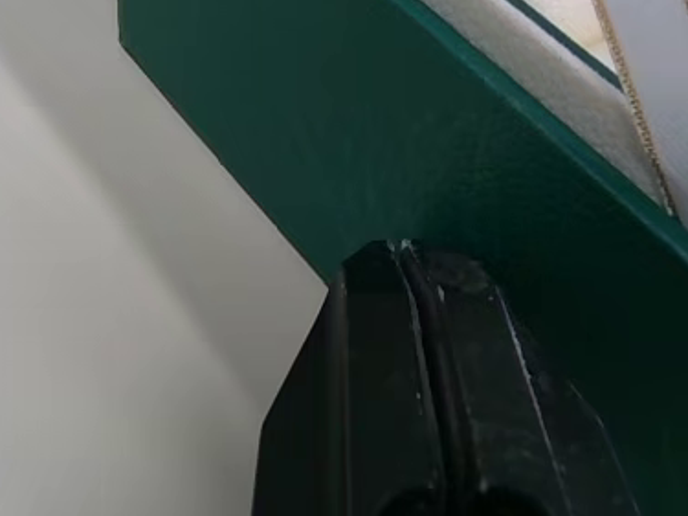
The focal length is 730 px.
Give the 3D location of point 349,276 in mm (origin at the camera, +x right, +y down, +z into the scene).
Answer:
(1, 2, 82)

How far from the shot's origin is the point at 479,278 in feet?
0.273

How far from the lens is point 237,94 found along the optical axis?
0.126 m

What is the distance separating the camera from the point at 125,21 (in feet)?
0.480

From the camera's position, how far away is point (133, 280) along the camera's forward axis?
12.5cm

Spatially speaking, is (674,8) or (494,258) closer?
(674,8)

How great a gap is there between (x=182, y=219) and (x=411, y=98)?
0.194ft

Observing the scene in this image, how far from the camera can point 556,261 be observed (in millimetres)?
82

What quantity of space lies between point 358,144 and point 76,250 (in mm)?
57

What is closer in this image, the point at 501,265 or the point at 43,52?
the point at 501,265

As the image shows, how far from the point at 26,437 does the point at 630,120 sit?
0.092 metres

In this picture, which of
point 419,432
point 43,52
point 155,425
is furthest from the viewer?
point 43,52

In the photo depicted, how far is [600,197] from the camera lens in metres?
0.074

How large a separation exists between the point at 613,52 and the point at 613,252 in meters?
0.020

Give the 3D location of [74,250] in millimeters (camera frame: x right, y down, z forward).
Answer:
(-47, -1, 127)

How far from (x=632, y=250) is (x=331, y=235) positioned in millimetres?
55

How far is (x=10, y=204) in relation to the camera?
5.07 inches

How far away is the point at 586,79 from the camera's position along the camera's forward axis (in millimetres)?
74

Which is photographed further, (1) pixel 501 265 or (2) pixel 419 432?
(1) pixel 501 265

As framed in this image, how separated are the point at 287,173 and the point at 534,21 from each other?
5.6 centimetres

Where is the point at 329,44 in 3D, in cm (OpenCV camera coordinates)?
(-0.2, -3.0, 10.0)

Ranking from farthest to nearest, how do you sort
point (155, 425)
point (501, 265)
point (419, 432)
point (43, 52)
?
point (43, 52)
point (155, 425)
point (501, 265)
point (419, 432)

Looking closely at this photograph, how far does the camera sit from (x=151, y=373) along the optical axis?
118 mm
